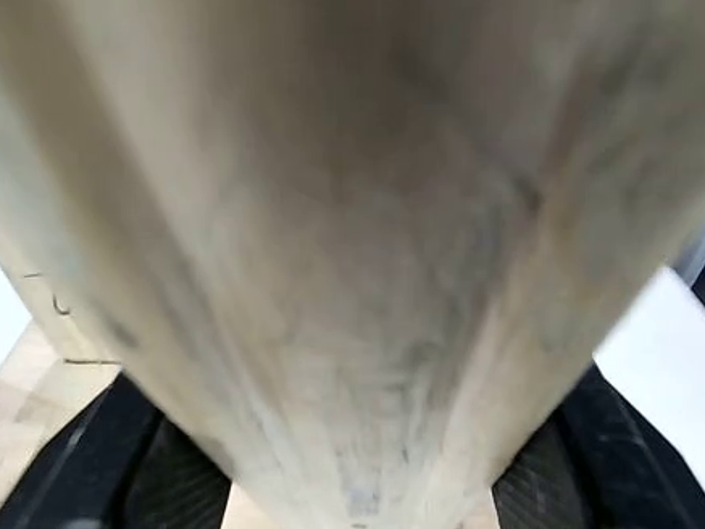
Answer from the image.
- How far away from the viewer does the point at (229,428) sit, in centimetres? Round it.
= 7
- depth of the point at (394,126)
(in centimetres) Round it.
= 4
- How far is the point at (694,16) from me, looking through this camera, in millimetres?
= 33
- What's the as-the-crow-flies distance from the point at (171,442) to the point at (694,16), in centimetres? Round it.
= 7
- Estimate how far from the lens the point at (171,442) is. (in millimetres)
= 63
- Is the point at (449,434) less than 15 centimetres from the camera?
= yes
